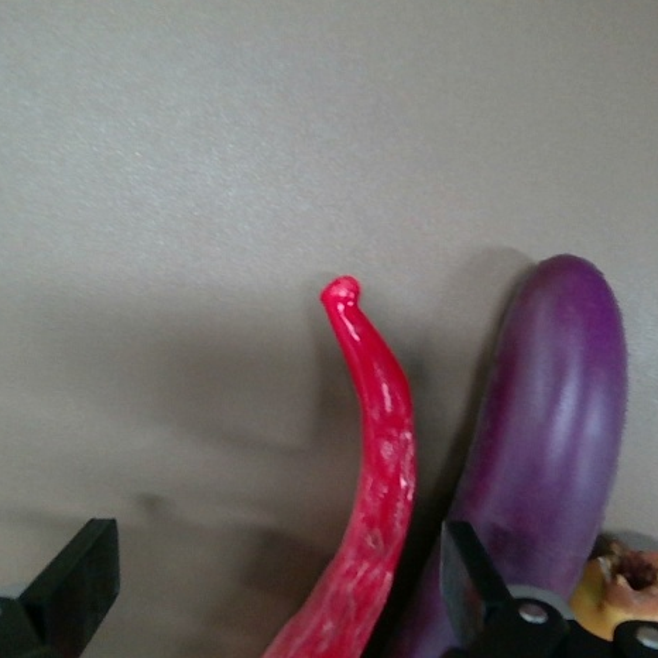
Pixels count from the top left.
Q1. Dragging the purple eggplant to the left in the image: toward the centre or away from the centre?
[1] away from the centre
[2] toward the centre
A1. 2

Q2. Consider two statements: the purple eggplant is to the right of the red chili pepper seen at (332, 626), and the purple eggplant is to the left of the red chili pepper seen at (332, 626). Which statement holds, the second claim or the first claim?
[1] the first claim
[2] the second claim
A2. 1

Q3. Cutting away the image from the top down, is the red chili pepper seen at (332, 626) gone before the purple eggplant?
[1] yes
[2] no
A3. 2

